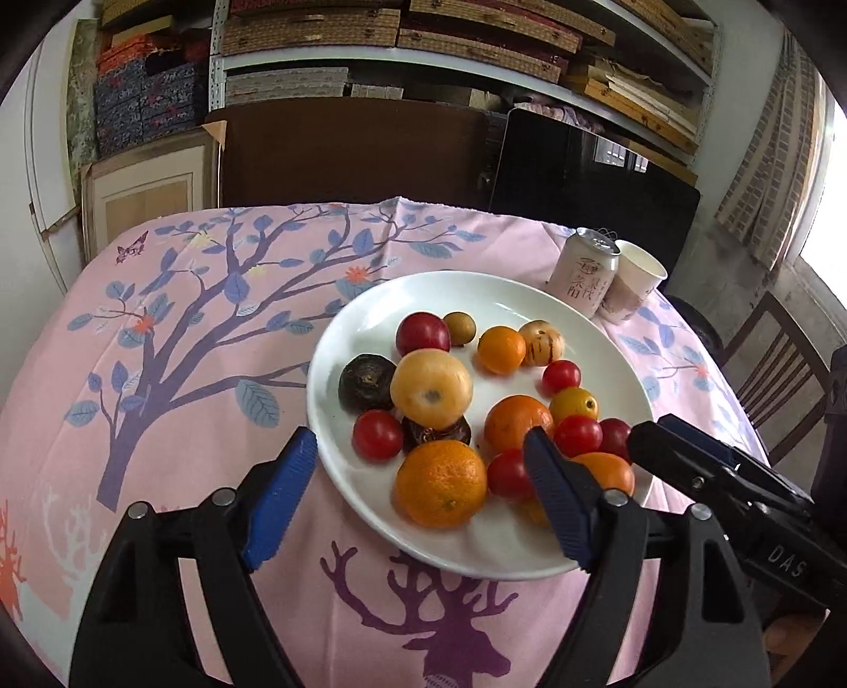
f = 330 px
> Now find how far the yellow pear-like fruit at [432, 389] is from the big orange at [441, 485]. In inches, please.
1.8
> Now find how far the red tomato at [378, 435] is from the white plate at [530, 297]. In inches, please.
8.0
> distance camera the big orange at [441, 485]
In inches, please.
5.5
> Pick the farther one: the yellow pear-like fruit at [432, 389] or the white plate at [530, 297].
white plate
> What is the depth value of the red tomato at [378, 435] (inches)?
6.7
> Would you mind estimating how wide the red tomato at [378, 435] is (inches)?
1.1
